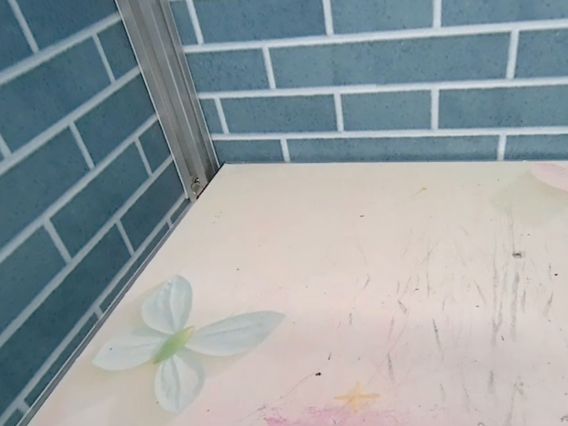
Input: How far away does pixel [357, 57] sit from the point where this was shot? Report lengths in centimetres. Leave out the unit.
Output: 43.4
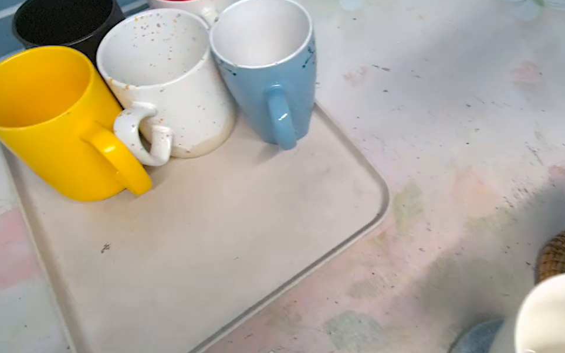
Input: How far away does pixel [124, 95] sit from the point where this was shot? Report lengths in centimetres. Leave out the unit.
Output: 33.8
